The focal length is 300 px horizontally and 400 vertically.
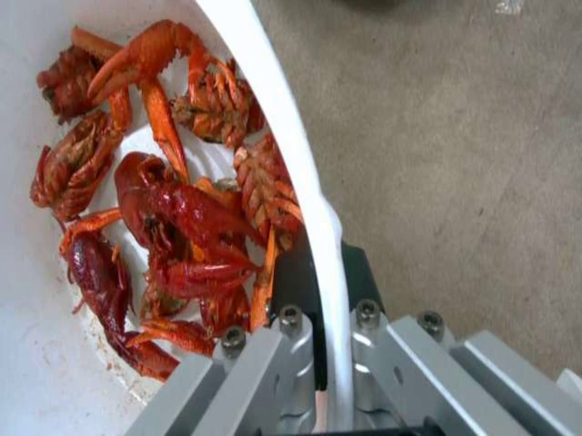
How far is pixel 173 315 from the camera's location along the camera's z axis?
178 millimetres

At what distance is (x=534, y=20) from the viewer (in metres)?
0.554

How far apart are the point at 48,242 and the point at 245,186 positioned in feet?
0.444

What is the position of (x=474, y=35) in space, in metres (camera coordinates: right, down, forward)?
(0.371, -0.277, 0.594)

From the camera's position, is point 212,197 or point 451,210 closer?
point 212,197

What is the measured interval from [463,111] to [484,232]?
0.646 ft

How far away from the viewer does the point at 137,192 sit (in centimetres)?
15.9

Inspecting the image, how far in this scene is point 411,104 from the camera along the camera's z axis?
25.86 inches

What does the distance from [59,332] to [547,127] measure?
763 millimetres

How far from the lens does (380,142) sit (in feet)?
2.273

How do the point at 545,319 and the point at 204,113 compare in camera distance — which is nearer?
the point at 204,113

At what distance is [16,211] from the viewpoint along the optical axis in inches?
6.75

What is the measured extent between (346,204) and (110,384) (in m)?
0.619

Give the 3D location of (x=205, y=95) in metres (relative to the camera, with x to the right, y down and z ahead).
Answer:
(-0.043, -0.046, 0.149)

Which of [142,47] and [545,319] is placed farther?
[545,319]

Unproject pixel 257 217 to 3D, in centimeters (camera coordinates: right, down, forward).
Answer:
(-1.7, 0.0, 14.9)

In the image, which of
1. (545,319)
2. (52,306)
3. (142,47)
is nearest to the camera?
(142,47)

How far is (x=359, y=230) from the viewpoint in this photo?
2.409 feet

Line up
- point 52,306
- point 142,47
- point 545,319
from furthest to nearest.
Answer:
point 545,319
point 52,306
point 142,47

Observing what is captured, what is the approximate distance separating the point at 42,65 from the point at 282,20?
0.678 metres

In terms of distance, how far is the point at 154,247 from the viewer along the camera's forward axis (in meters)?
0.161

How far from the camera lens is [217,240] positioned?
0.150 m

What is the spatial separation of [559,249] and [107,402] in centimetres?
75.5
